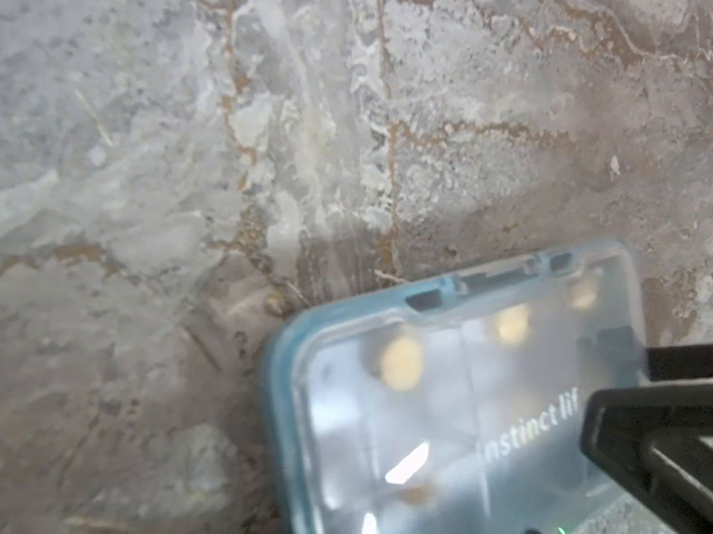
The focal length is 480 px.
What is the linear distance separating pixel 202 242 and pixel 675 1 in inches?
8.20

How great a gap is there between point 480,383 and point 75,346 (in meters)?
0.085

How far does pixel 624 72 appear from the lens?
0.170 meters

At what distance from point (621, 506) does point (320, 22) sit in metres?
0.176

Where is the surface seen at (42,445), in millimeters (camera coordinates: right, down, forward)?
(-50, 27, 80)

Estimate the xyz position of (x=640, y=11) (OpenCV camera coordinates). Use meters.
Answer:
(0.106, -0.089, 0.176)

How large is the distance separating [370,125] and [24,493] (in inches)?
3.60

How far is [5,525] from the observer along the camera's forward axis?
7.8 cm

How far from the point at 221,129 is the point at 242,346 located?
40 mm

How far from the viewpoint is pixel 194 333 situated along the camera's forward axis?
9.3 cm

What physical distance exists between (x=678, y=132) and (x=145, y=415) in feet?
0.691

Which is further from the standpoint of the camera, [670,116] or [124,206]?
[670,116]

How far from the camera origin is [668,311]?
184mm

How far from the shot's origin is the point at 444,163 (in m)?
0.125

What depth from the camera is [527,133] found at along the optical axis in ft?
0.466

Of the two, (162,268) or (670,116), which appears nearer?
(162,268)

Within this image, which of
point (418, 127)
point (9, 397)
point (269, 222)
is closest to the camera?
point (9, 397)

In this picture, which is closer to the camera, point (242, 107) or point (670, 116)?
point (242, 107)

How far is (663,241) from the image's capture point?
0.600ft

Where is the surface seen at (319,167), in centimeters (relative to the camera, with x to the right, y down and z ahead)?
(-0.8, -2.0, 10.6)

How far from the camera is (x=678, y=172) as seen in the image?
0.621 ft

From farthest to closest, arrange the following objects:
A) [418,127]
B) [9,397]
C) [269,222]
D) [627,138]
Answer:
[627,138] → [418,127] → [269,222] → [9,397]

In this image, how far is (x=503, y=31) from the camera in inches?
5.40
